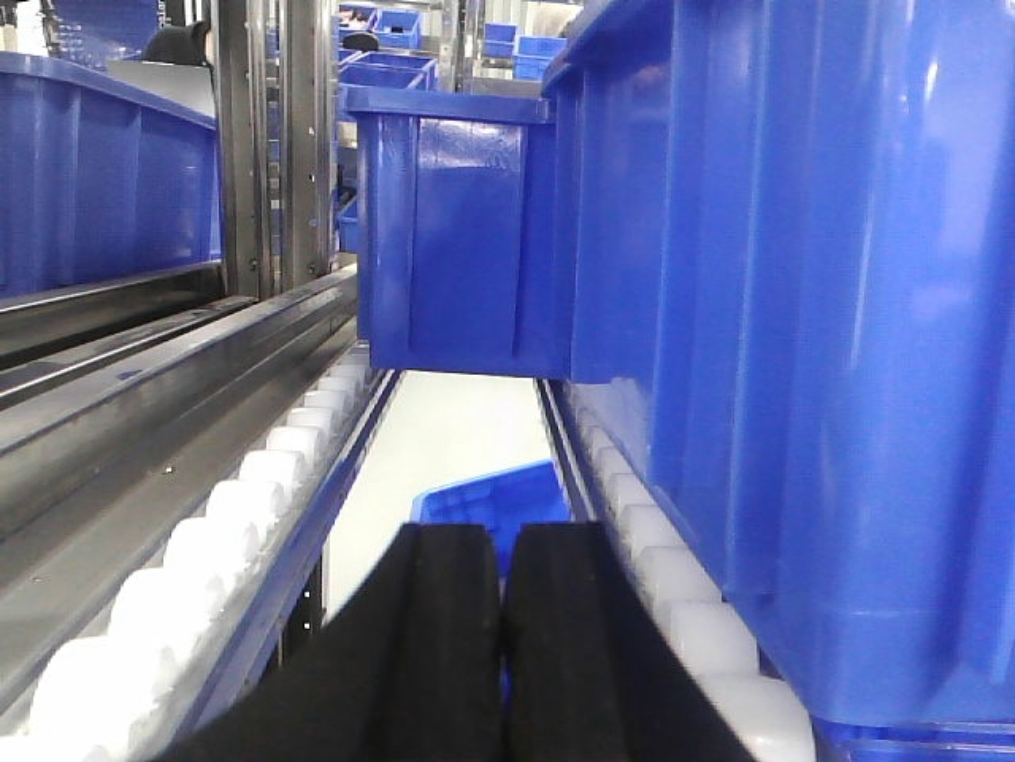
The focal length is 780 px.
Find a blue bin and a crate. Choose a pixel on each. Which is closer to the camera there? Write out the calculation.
Blue bin: at (455, 167), depth ≈ 50.8 cm
Crate: at (107, 165), depth ≈ 64.8 cm
Comparison: 50.8 < 64.8
Answer: blue bin
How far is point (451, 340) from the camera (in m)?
0.534
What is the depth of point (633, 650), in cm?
7.9
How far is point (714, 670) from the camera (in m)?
0.232
